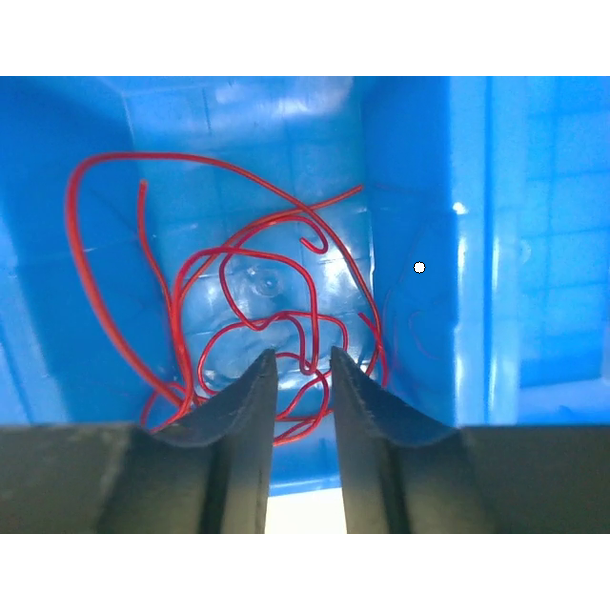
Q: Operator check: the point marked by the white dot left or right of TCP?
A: Right
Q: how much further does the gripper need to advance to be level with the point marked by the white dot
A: 23 mm
